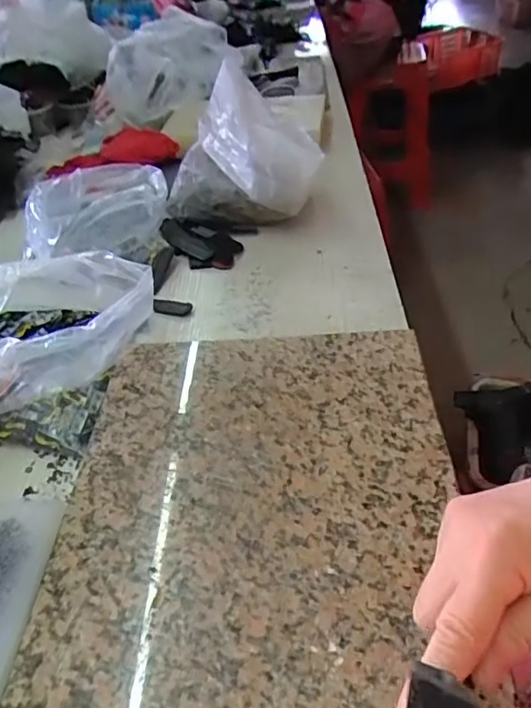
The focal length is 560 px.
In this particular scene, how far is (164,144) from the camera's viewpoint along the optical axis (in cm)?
96.8

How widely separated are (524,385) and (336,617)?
1.203 metres

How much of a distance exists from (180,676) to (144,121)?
0.971 metres

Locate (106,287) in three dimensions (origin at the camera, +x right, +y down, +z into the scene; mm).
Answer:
(-177, -74, 621)

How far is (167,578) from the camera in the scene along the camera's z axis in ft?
1.237

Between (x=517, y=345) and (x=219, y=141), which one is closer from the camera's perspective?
(x=219, y=141)

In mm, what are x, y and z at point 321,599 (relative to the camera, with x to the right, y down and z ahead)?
(36, 158, 357)

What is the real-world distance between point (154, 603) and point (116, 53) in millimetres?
939

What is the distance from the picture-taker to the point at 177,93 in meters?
1.078

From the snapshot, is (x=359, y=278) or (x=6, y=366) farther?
(x=359, y=278)

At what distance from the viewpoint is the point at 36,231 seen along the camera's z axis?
682mm

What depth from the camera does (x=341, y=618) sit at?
34.7 centimetres

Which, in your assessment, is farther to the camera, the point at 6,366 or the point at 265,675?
the point at 6,366

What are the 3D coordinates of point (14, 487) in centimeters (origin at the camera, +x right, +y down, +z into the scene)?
(-22.0, 11.7, 48.6)

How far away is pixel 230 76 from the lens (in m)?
0.765

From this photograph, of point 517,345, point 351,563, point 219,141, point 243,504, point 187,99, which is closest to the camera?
point 351,563

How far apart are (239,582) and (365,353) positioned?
0.252 m

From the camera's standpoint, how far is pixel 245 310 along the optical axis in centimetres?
66.1

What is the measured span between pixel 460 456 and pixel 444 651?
1089mm

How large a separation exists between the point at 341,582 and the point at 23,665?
205 millimetres

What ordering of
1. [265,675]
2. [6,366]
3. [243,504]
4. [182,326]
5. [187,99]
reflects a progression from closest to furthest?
[265,675], [243,504], [6,366], [182,326], [187,99]

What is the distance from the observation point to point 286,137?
2.313 feet

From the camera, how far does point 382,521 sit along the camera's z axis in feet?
1.296
